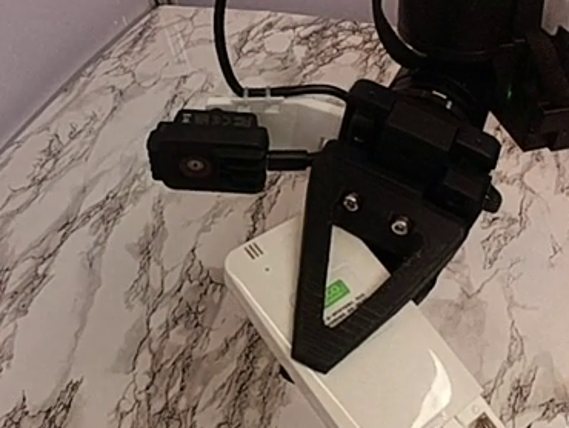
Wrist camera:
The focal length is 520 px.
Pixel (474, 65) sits 9.5 in from the camera.
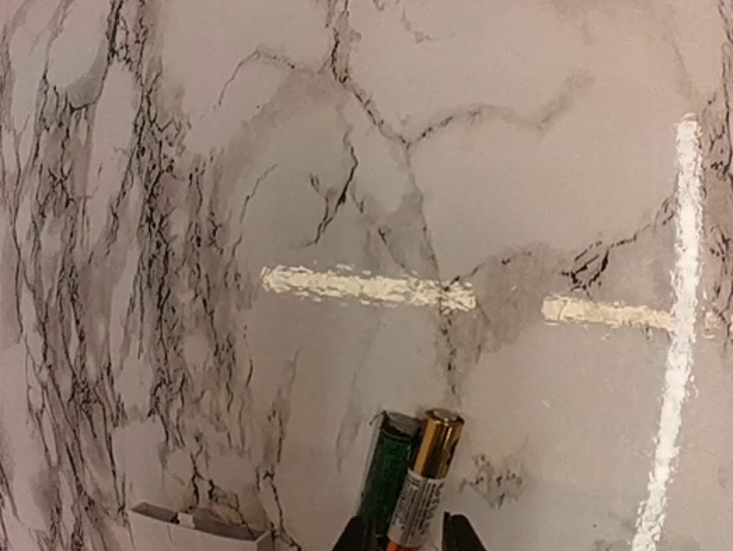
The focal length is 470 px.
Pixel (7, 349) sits 6.9 in from the camera.
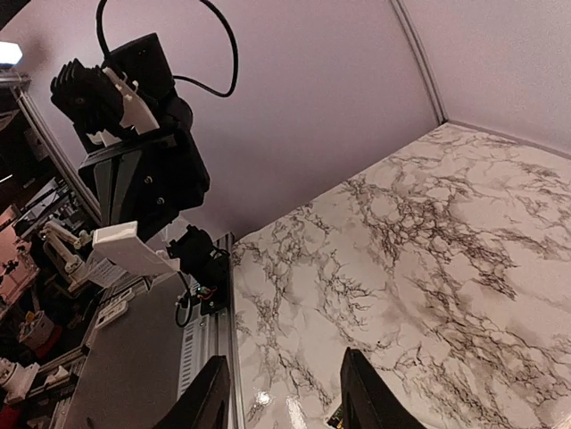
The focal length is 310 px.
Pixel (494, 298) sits 12.3 in from the camera.
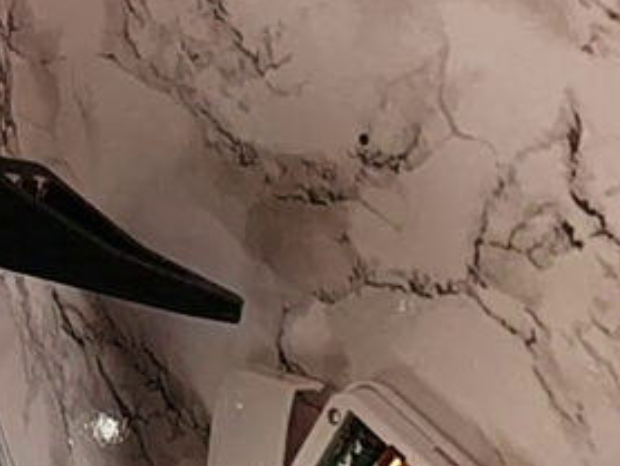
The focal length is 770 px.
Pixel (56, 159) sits 11.6 in from the camera.
